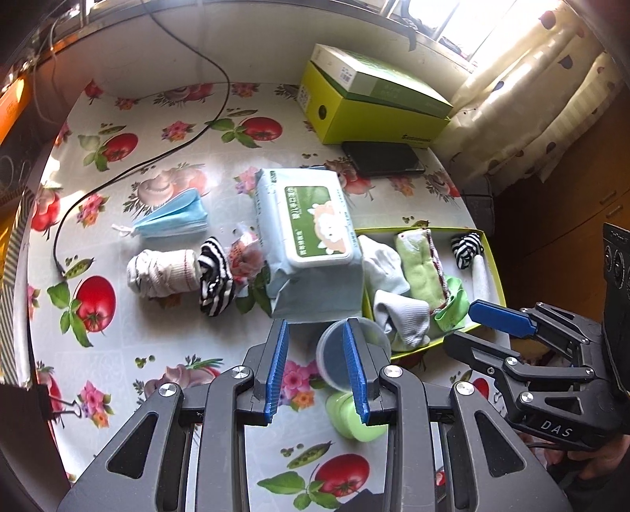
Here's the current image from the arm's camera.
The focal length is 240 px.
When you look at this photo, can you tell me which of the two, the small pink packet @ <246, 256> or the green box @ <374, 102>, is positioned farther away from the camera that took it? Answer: green box
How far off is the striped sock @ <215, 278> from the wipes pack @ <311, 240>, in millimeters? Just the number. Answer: 97
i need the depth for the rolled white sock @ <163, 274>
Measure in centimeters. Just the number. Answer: 19.7
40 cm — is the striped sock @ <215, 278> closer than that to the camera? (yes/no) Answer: Yes
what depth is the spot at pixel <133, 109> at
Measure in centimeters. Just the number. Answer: 29.2
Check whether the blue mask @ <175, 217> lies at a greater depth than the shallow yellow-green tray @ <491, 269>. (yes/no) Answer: No
